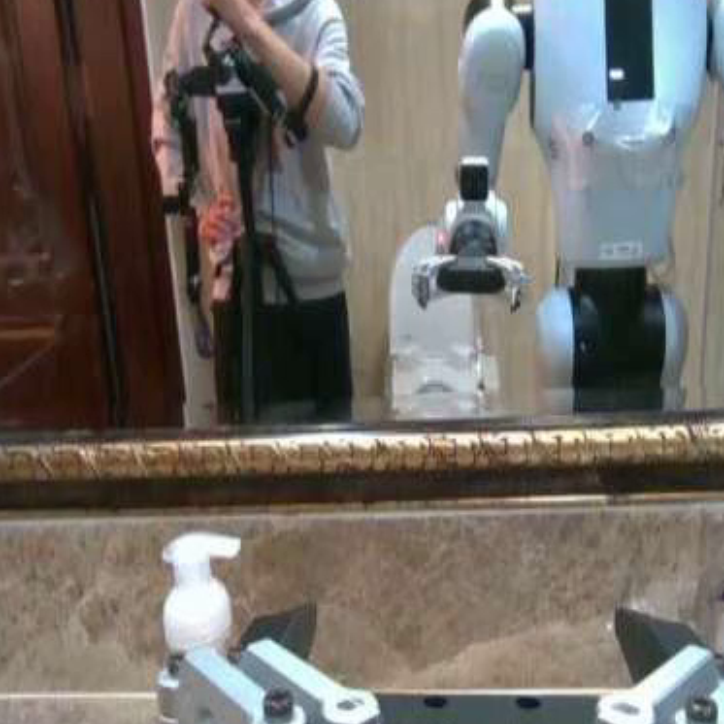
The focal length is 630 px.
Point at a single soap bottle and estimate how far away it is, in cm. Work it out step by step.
Pixel: (198, 596)
Opposite edges: (168, 592), (230, 594)
Apparent size = sqrt((230 - 168)^2 + (594 - 592)^2) = 62 px
Physical size: about 3.2 cm
Depth = focal length * physical size / apparent size = 630 * 3.2 / 62 = 32.5 cm
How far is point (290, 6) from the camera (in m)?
1.202
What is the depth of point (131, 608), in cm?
43.4
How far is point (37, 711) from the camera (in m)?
0.438
